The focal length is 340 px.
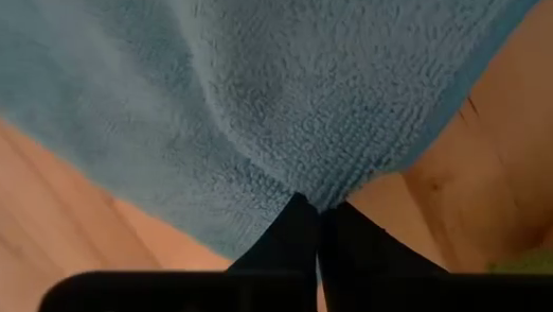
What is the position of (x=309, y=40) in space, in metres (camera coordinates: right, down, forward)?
(0.011, -0.038, 0.111)

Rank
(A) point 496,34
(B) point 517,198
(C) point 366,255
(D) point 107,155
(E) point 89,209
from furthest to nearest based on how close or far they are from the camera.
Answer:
(E) point 89,209 > (D) point 107,155 > (B) point 517,198 > (A) point 496,34 > (C) point 366,255

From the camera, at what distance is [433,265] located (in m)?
0.060

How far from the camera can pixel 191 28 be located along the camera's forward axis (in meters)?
0.120

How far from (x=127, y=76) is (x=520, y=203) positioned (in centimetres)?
16.3

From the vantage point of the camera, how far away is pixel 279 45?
0.113 meters

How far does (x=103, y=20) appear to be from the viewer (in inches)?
5.13

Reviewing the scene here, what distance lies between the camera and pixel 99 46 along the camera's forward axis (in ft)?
0.446

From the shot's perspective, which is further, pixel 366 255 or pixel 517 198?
pixel 517 198

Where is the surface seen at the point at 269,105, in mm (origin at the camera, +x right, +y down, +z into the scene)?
(-2, -17, 119)

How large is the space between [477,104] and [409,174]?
1.41 inches

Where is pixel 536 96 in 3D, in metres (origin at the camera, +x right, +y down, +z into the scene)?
(0.089, -0.020, 0.112)

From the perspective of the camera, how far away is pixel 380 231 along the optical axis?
7.4 cm

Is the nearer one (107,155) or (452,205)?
(452,205)

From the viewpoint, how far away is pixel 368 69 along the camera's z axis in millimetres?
110

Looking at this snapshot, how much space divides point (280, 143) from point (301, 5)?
0.046m

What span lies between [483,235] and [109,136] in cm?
16.5

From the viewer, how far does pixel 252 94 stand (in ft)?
0.391

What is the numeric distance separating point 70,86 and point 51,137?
1.18 inches

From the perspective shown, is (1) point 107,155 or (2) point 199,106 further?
(1) point 107,155

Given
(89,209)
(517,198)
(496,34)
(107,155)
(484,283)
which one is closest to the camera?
(484,283)

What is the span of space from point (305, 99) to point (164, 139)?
0.063 meters

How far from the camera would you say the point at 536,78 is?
0.362ft
